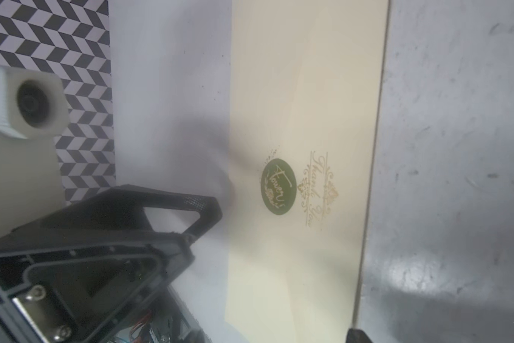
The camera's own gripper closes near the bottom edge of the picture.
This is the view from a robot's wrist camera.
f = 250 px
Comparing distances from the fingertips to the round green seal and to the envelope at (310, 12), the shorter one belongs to the round green seal.
